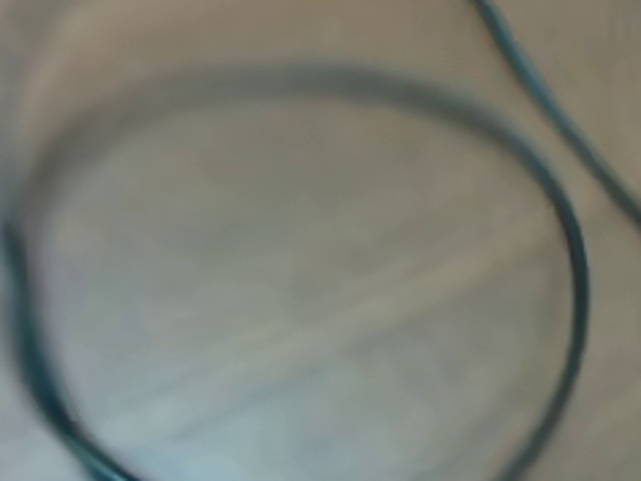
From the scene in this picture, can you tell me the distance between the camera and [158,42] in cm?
28.7

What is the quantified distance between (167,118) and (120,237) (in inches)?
1.58

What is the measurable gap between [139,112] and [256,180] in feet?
0.14

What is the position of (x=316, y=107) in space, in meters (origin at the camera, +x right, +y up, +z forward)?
(0.000, 0.040, 0.276)

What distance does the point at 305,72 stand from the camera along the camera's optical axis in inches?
11.06

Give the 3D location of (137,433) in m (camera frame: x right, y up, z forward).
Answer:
(-0.047, -0.051, 0.237)

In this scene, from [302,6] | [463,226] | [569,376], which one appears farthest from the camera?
[302,6]

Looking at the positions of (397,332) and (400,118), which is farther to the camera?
(400,118)

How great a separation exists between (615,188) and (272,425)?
4.85 inches

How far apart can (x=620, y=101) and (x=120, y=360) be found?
0.17 m

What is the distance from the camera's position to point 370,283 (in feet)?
0.82

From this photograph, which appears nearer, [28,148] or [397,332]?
[397,332]

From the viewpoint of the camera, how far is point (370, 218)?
26.0 centimetres

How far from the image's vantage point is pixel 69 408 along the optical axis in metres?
0.24

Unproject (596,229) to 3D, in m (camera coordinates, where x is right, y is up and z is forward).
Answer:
(0.082, 0.003, 0.255)

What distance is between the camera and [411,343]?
0.24m

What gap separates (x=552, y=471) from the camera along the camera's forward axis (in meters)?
0.23

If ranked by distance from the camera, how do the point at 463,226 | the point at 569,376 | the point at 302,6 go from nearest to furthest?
the point at 569,376
the point at 463,226
the point at 302,6

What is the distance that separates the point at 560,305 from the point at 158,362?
0.11 meters

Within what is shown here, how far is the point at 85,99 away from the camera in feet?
0.92

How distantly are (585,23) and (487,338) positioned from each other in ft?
0.38

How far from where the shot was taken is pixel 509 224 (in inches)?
10.11
